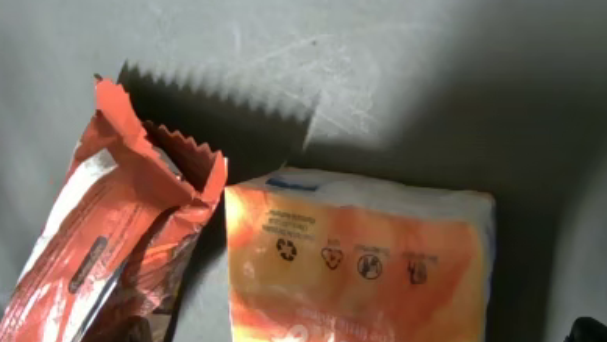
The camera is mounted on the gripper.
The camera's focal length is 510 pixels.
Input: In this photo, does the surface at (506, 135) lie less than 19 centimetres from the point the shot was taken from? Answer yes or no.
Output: Yes.
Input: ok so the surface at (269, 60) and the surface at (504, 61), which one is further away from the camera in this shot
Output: The surface at (269, 60).
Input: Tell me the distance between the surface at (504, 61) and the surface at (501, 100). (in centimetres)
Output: Around 0.8 centimetres.
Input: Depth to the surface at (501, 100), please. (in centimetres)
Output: Around 9.9 centimetres.
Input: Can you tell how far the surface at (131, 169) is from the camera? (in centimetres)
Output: Around 11.8 centimetres.
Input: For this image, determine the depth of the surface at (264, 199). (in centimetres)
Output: Around 10.1 centimetres.
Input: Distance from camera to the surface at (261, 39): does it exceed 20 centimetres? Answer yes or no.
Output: No.
